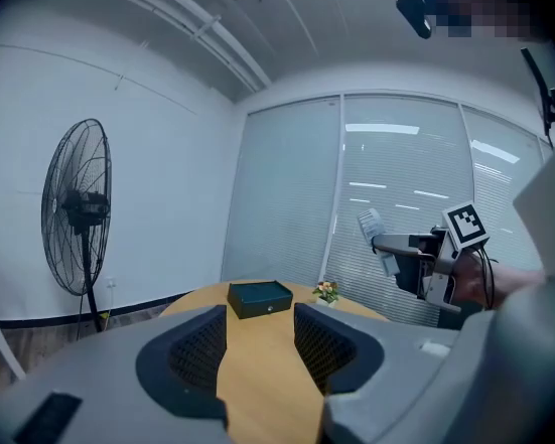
Input: Which sits closer to the camera, the fan located at (374, 230) or the dark green box located at (260, 298), in this frame?
A: the dark green box
B: the fan
Output: B: the fan
Input: How far is the point at (326, 160) from where the picture was taken?
A: 422 mm
B: 1230 mm
C: 603 mm
D: 861 mm
Output: B: 1230 mm
Input: depth of the point at (341, 293)
A: 241 mm
B: 664 mm
C: 400 mm
D: 1101 mm
Output: D: 1101 mm
Input: Pick the nearer of the point at (281, 157) and the point at (278, 332).
A: the point at (281, 157)
B: the point at (278, 332)
Output: B: the point at (278, 332)
